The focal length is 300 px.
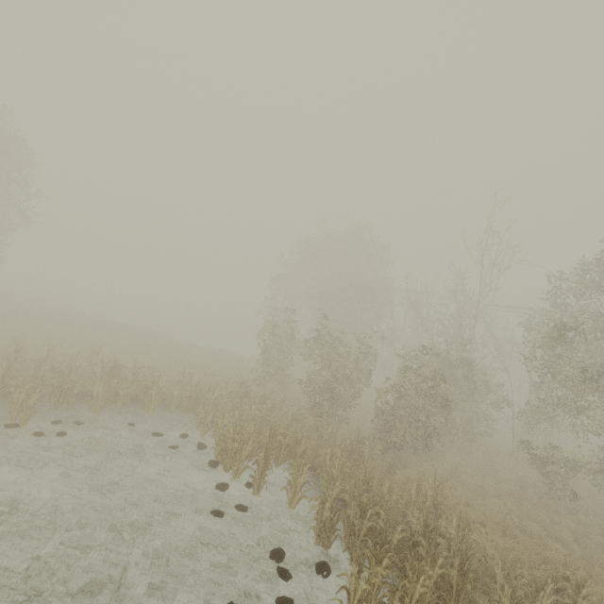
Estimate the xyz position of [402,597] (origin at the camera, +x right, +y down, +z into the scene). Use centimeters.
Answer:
(226, 667, 680)

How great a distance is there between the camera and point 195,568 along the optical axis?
715 cm

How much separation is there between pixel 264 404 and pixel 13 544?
32.1 feet

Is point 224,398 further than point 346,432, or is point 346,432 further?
point 346,432

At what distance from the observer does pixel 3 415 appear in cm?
1072

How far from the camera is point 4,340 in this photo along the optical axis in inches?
666

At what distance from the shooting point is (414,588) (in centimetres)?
676

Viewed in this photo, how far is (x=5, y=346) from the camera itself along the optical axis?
16.0 meters

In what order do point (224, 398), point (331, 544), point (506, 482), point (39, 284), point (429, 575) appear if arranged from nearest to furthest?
point (429, 575)
point (331, 544)
point (224, 398)
point (506, 482)
point (39, 284)

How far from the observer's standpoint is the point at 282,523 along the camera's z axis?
9.29m

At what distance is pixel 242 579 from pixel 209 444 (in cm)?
596

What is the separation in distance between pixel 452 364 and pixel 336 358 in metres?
7.49

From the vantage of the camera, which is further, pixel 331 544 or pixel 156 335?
pixel 156 335

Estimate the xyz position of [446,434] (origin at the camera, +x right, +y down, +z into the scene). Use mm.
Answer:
(8927, 8171, 18609)

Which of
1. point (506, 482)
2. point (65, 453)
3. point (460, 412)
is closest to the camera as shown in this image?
point (65, 453)

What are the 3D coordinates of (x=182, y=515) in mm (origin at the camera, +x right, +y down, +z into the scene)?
(-3394, 6077, 8586)

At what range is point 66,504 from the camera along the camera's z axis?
311 inches

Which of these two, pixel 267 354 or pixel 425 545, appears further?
pixel 267 354

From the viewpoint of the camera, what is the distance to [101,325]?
87.2 ft

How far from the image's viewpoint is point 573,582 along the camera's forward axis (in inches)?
287

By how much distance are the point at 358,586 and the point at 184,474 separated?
6.55 m
